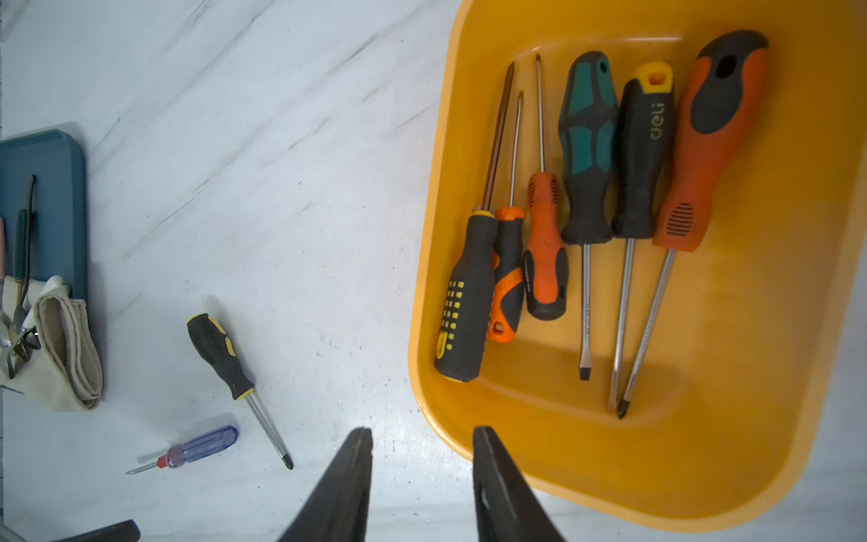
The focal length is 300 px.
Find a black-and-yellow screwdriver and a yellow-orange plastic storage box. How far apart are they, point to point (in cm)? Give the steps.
Black-and-yellow screwdriver: pixel (465, 320), depth ≈ 17.0 cm
Yellow-orange plastic storage box: pixel (702, 458), depth ≈ 14.4 cm
Difference across the image ≈ 12.4 cm
Depth difference = 17.0 − 14.4 = 2.6 cm
Total distance = √(difference across the image² + depth difference²) = √(12.4² + 2.6²) = 12.7 cm
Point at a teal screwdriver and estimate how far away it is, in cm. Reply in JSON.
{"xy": [588, 114], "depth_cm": 16.4}
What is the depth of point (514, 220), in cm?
18.9
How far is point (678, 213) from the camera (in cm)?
16.1
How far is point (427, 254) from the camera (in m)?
0.160
